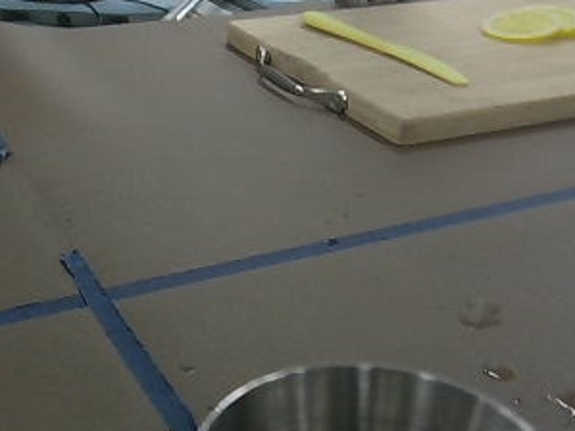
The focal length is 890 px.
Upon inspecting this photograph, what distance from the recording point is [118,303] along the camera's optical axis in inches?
14.12

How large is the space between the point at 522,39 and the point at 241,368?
435mm

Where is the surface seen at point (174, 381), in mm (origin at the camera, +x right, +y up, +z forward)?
(-40, -59, 315)

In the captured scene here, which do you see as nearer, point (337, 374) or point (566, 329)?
point (337, 374)

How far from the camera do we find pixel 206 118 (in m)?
0.553

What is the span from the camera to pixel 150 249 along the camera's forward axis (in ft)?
1.317

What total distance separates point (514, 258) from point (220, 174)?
0.159m

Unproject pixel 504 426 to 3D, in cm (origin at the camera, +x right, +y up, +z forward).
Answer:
(3.1, -3.0, 12.9)

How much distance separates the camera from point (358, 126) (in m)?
0.552

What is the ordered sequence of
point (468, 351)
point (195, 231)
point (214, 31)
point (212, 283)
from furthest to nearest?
point (214, 31)
point (195, 231)
point (212, 283)
point (468, 351)

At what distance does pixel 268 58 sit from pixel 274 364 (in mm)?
350

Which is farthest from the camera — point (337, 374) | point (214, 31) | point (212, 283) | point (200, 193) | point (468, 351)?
point (214, 31)

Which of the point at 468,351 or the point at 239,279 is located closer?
the point at 468,351

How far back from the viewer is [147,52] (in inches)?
26.47

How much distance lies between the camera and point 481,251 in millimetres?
418

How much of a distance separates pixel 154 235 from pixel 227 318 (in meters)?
0.077

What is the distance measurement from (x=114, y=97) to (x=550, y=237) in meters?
0.292

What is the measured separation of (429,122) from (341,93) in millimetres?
65

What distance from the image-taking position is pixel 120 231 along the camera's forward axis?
0.413m

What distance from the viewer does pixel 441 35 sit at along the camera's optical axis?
0.682m

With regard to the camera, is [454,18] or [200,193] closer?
[200,193]

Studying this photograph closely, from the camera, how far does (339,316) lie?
36.0 centimetres

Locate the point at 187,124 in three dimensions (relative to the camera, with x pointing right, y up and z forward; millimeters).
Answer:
(-61, 55, 541)
